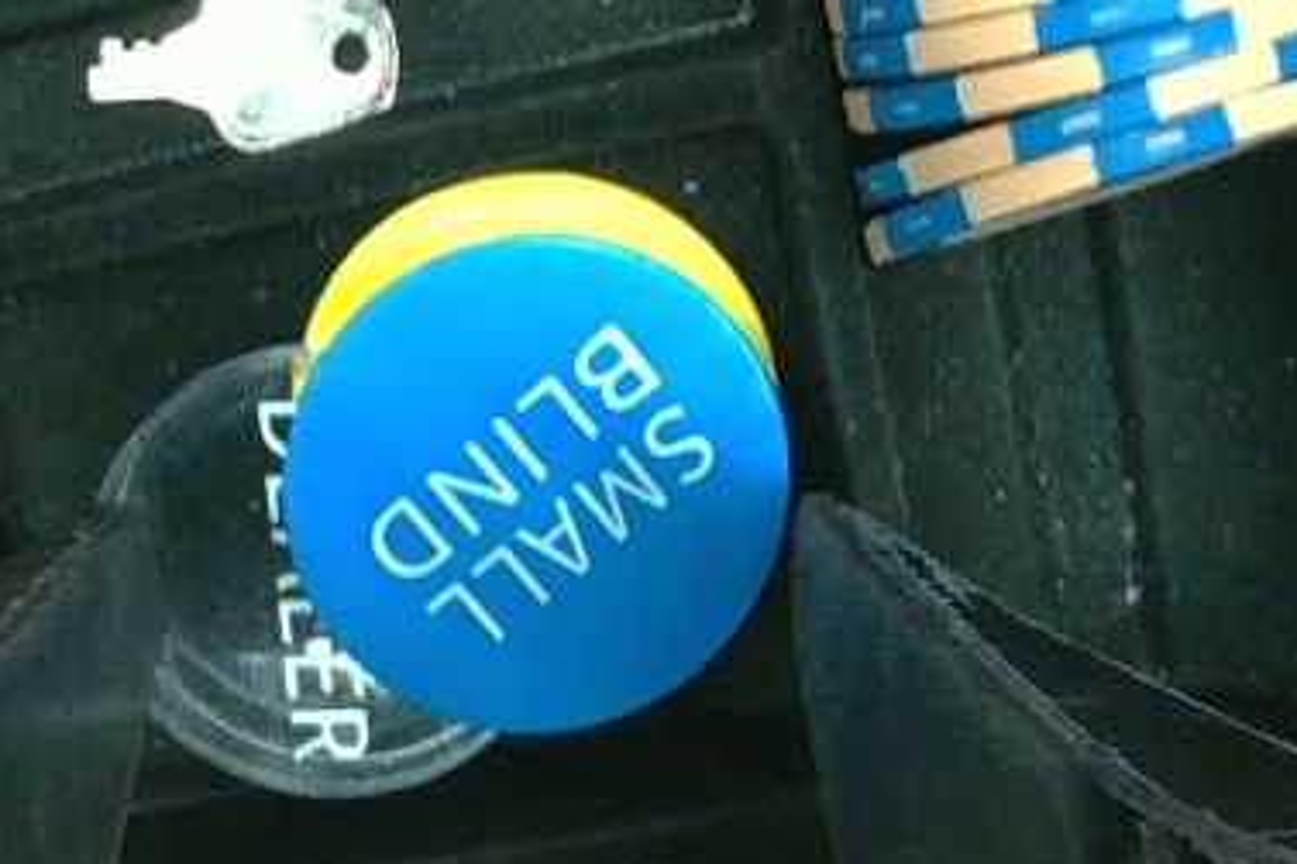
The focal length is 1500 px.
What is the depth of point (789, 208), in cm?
13.8
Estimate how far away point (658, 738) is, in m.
0.17
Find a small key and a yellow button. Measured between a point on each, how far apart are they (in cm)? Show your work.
Small key: pixel (256, 67), depth ≈ 15.2 cm
Yellow button: pixel (514, 218), depth ≈ 14.6 cm
Gap across the image ≈ 3.1 cm
Depth gap = 15.2 − 14.6 = 0.6 cm
Straight-line distance = √(gap across the image² + depth gap²) = √(3.1² + 0.6²) = 3.2 cm
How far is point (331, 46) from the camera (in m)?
0.15
